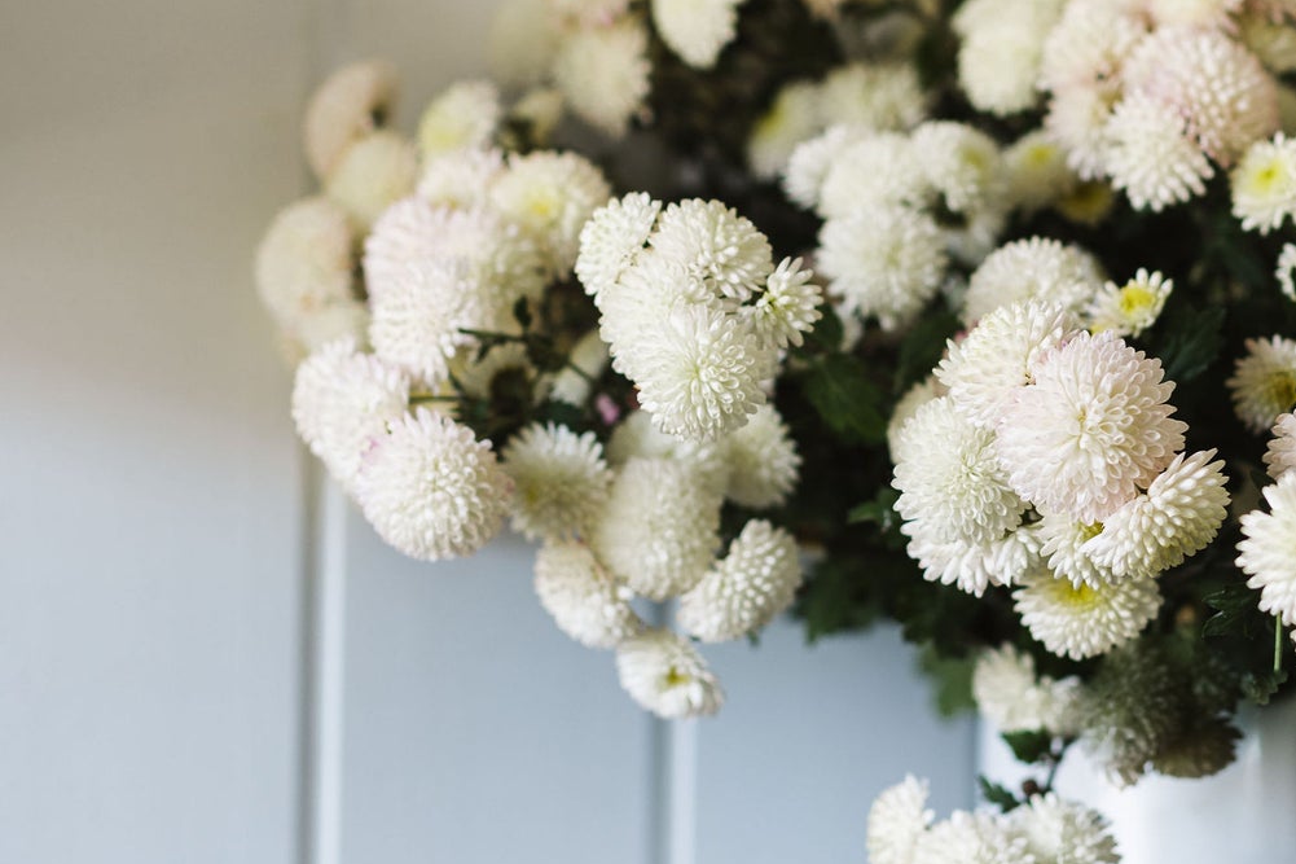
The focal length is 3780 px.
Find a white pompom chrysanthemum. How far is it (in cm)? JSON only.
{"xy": [1086, 426], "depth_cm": 86.0}
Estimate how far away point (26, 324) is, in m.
1.056
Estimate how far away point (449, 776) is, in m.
1.099
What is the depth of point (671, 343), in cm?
89.3
